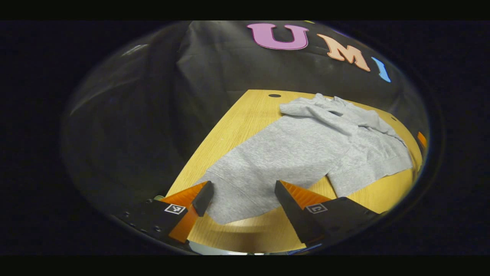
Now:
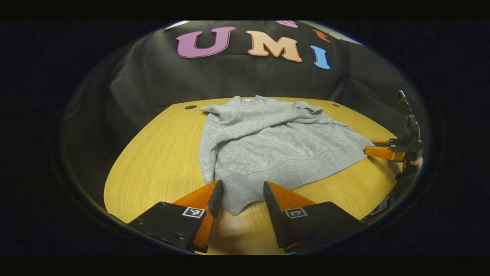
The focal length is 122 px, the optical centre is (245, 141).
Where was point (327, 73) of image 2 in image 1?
[388, 86]
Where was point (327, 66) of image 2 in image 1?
[388, 79]
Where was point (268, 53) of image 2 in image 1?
[343, 58]
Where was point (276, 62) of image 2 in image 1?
[350, 68]
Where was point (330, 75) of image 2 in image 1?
[390, 88]
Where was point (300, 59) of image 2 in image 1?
[368, 69]
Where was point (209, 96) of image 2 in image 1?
[288, 89]
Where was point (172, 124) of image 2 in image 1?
[270, 112]
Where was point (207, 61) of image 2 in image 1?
[288, 55]
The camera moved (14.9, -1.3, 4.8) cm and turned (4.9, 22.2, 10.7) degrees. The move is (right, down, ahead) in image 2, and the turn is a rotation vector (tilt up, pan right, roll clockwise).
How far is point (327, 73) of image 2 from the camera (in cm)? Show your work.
In image 1: (388, 86)
Lens distortion: too large to triangulate
Estimated depth ≈ 60.3 cm
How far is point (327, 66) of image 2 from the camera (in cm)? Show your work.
In image 1: (388, 79)
Lens distortion: too large to triangulate
Estimated depth ≈ 57.4 cm
